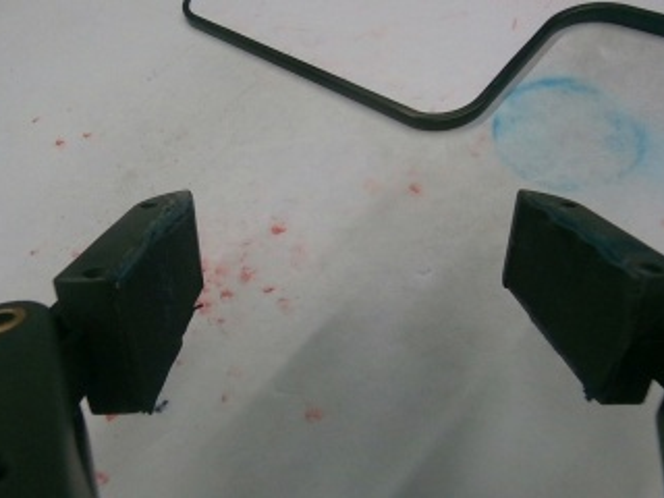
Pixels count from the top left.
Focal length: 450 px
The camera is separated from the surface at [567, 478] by 9.8 cm.
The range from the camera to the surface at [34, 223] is 16.3 cm.
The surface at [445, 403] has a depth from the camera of 11.0 cm.
